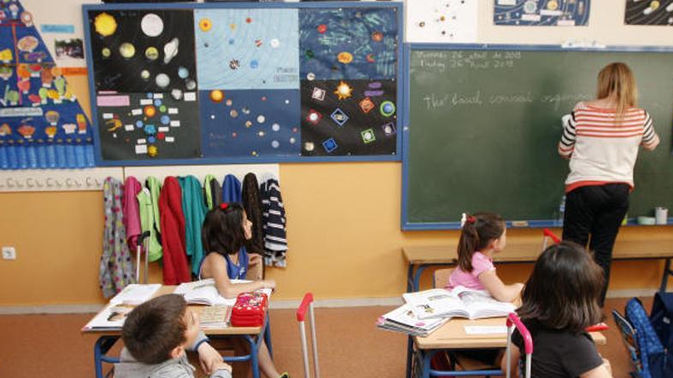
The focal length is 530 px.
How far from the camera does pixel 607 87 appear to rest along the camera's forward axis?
131 inches

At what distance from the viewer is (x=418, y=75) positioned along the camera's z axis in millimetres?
3862

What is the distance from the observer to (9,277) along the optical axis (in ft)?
13.6

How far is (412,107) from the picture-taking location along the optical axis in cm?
392

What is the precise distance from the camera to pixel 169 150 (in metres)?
3.93

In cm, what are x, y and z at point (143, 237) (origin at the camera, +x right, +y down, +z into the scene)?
(-127, 32, 349)

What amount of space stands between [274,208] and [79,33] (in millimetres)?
1855

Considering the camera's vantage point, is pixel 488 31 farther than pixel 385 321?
Yes

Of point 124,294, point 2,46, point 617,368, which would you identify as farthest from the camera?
point 2,46

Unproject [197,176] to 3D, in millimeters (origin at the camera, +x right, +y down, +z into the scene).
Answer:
(-1035, -95, 3967)

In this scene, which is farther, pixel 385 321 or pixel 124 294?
pixel 124 294

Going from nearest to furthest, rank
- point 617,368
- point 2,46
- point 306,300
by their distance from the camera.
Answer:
point 306,300 → point 617,368 → point 2,46

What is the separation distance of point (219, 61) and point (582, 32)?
8.77ft

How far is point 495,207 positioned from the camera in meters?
4.08

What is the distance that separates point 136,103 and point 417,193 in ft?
7.12

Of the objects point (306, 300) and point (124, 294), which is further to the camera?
point (124, 294)

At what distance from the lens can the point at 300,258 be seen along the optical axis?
4140 millimetres

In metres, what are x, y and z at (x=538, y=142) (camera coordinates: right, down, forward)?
(1.55, -0.35, 4.00)

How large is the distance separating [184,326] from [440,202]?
2.64 metres

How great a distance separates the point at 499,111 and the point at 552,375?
8.35 feet

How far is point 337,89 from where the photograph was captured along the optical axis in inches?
152

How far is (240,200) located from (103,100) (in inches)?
47.6

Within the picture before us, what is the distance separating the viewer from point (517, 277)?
13.9ft
